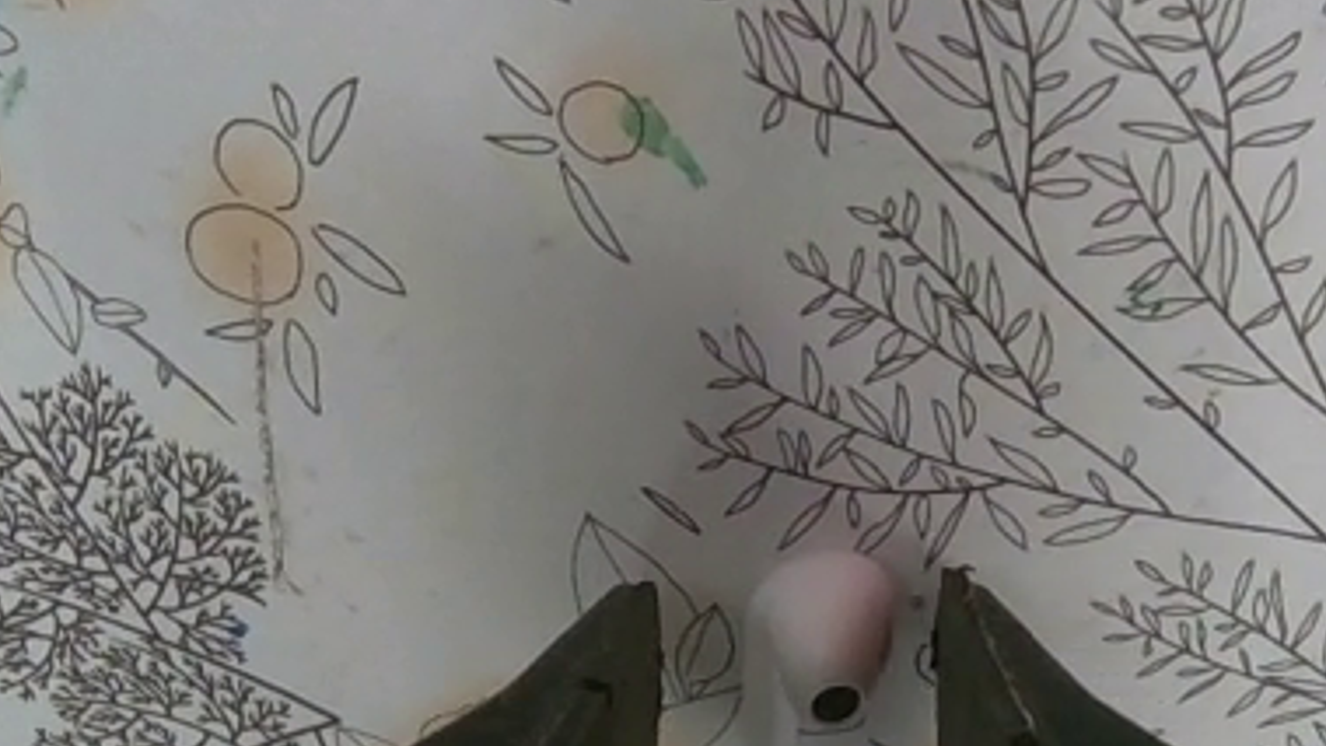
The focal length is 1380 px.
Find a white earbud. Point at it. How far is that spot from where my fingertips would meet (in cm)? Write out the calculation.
Where the fingertips would meet: at (796, 613), depth ≈ 14.9 cm
White earbud: at (820, 614), depth ≈ 15.4 cm
Forward = object depth - fingertip depth = 15.4 - 14.9 = 0.5 cm
Right of the fingertips ≈ 0.3 cm
Down from the fingertips ≈ 0.1 cm
Straight-line distance = sqrt(forward^2 + right^2 + down^2) = sqrt(0.5^2 + 0.3^2 + 0.1^2) = 0.6 cm
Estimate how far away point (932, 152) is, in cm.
13.1
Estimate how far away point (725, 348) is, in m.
0.14
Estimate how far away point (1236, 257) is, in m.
0.13
